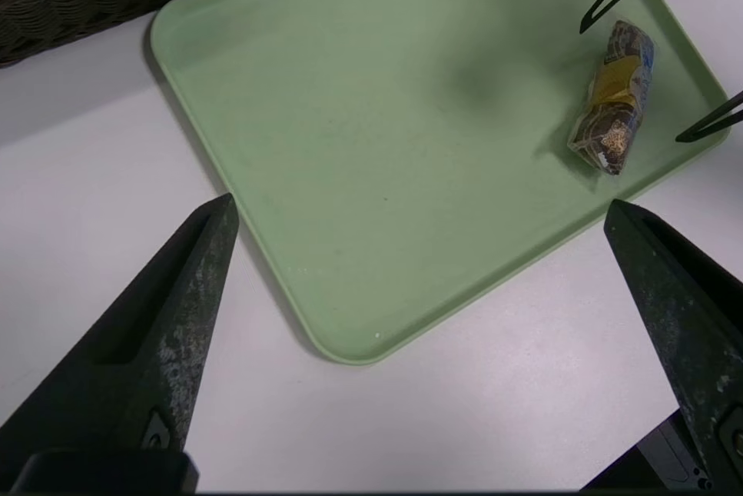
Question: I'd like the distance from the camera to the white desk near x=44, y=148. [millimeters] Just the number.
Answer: 302

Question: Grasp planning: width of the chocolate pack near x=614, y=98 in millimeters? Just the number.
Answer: 42

